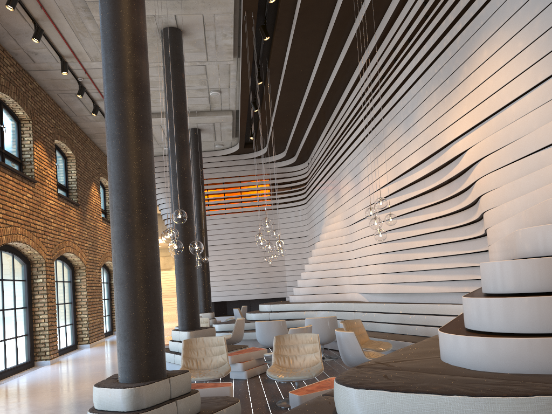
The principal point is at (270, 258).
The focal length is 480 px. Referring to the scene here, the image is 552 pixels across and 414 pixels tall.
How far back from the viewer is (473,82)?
4.89 m

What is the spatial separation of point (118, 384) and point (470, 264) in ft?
16.0

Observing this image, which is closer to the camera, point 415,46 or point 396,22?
point 415,46

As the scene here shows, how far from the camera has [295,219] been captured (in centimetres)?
1603

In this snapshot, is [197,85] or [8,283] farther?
[197,85]

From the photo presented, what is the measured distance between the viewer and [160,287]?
3.88 metres

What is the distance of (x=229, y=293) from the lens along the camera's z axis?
653 inches

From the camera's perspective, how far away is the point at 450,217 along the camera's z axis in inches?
254

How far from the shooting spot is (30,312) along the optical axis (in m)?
10.0

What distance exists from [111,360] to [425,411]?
30.2ft

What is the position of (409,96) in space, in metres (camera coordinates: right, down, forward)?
(1.92, -2.22, 6.54)

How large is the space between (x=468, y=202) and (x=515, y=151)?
1.38 metres

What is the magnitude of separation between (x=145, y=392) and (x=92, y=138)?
12.6 meters

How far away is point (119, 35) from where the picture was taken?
12.5ft

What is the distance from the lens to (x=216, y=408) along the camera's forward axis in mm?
4133

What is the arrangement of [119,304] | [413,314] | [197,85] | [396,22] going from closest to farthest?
[119,304]
[396,22]
[413,314]
[197,85]

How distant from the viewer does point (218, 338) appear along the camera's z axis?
6188 mm

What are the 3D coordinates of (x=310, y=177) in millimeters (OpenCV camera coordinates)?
(1281, -2586, 15110)

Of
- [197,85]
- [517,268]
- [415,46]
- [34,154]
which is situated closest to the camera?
[517,268]

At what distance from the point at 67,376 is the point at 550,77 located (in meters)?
8.29

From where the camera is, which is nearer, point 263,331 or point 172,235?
point 172,235

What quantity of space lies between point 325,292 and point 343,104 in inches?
166

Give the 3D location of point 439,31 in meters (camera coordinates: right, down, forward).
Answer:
(1.97, -2.66, 5.57)
